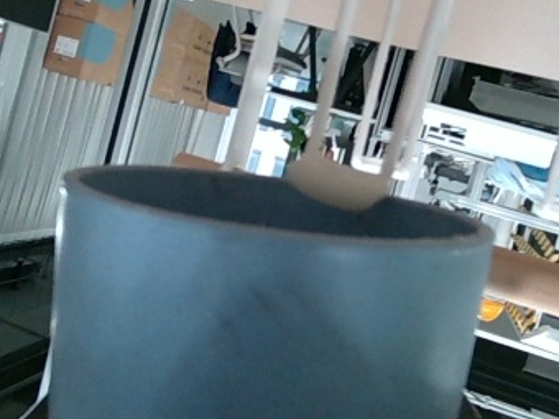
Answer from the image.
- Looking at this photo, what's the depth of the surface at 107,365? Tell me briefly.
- Maybe 10.4 centimeters.
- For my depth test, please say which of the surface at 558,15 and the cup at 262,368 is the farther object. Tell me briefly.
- The surface at 558,15 lies farther out.
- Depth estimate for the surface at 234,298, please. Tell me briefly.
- Approximately 9.3 centimeters.
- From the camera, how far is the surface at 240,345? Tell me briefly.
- Approximately 9.5 centimeters.
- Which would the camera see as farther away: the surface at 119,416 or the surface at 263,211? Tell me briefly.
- The surface at 263,211, by depth.
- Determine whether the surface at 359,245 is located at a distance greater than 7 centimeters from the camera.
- Yes
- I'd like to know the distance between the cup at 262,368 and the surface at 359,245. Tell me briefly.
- Somewhere around 2.3 centimeters.
